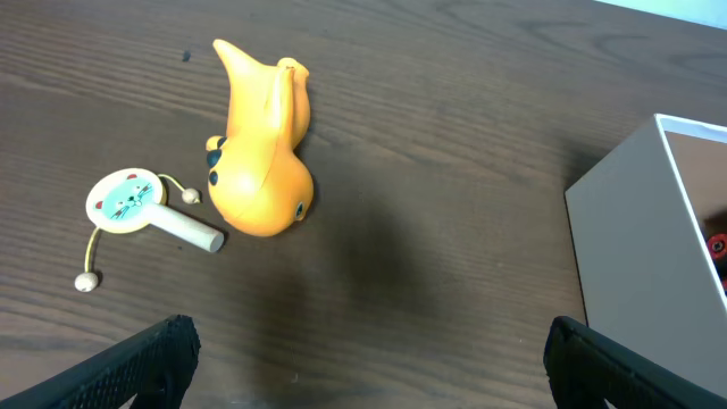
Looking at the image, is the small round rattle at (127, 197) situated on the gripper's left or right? left
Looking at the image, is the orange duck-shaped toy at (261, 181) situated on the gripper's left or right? left
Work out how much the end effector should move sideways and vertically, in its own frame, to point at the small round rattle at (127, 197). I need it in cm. 16.9 left and 3.7 down
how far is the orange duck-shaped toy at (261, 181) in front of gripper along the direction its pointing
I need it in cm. 13.3
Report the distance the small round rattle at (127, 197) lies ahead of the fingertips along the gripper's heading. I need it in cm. 16.5
